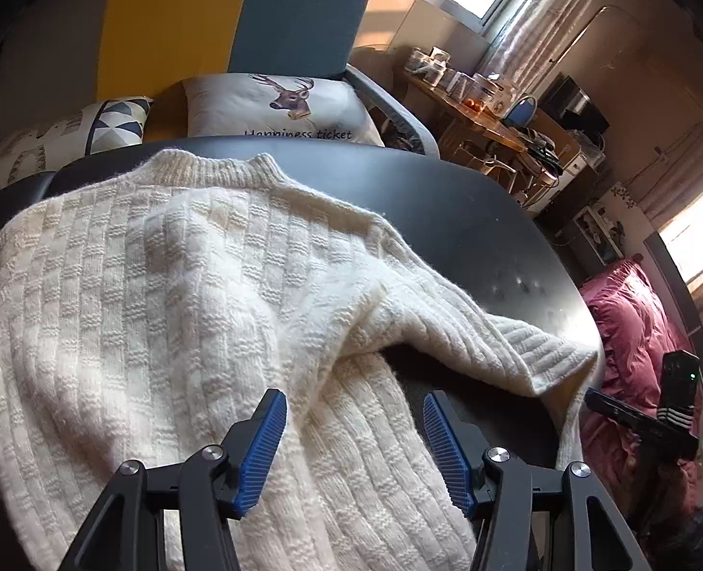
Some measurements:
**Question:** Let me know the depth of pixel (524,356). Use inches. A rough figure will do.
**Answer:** around 11 in

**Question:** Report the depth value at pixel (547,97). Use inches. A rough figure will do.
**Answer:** around 60 in

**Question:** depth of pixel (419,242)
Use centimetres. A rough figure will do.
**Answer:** around 35 cm

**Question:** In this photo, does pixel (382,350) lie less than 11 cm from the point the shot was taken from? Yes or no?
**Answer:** no

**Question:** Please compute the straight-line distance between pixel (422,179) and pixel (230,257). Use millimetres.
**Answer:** around 357 mm

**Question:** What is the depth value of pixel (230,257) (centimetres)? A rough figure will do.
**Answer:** around 22 cm

